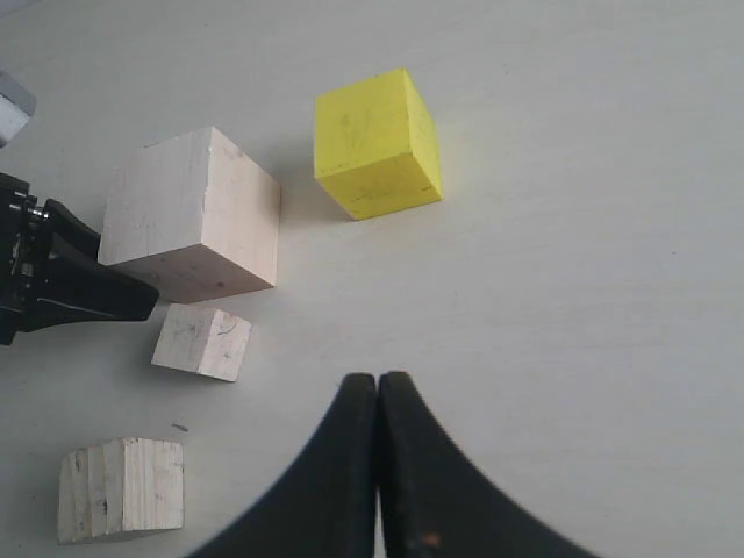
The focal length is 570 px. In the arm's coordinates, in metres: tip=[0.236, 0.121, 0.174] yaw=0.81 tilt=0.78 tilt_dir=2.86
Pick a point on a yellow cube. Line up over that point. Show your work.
Yellow cube: at (376, 136)
Going straight down, the gripper lands at: (524, 438)
Gap right in the picture ≈ -0.064 m
Gap up in the picture ≈ 0.161 m
Picture right, in the arm's axes = (cos(yaw), sin(yaw)) = (cos(0.81), sin(0.81)) = (0.689, 0.724)
Picture up, in the arm's axes = (-sin(yaw), cos(yaw)) = (-0.724, 0.689)
Move = gap right · picture right + gap up · picture up = -0.064 · (0.689, 0.724) + 0.161 · (-0.724, 0.689) = (-0.161, 0.065) m
New position = tip + move = (0.236, 0.121) + (-0.161, 0.065) = (0.075, 0.186) m
Distance to move = √((-0.161)² + 0.065²) = 0.174 m
Lined up before the move (within 0.02 m)? 0.174 ≥ 0.02, so no
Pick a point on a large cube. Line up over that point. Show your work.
Large cube: at (192, 208)
Going straight down, the gripper lands at: (524, 438)
Gap right in the picture ≈ -0.170 m
Gap up in the picture ≈ 0.124 m
Picture right, in the arm's axes = (cos(yaw), sin(yaw)) = (cos(0.81), sin(0.81)) = (0.689, 0.724)
Picture up, in the arm's axes = (-sin(yaw), cos(yaw)) = (-0.724, 0.689)
Move = gap right · picture right + gap up · picture up = -0.170 · (0.689, 0.724) + 0.124 · (-0.724, 0.689) = (-0.207, -0.038) m
New position = tip + move = (0.236, 0.121) + (-0.207, -0.038) = (0.029, 0.083) m
Distance to move = √((-0.207)² + (-0.038)²) = 0.210 m
Lined up before the move (within 0.02 m)? 0.210 ≥ 0.02, so no
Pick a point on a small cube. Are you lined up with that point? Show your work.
Small cube: at (120, 485)
Going straight down, the gripper lands at: (524, 438)
Gap right in the picture ≈ -0.215 m
Gap up in the picture ≈ -0.028 m
Picture right, in the arm's axes = (cos(yaw), sin(yaw)) = (cos(0.81), sin(0.81)) = (0.689, 0.724)
Picture up, in the arm's axes = (-sin(yaw), cos(yaw)) = (-0.724, 0.689)
Move = gap right · picture right + gap up · picture up = -0.215 · (0.689, 0.724) + (-0.028) · (-0.724, 0.689) = (-0.128, -0.175) m
New position = tip + move = (0.236, 0.121) + (-0.128, -0.175) = (0.108, -0.054) m
Distance to move = √((-0.128)² + (-0.175)²) = 0.217 m
Lined up (within 0.02 m)? 0.217 ≥ 0.02, so no
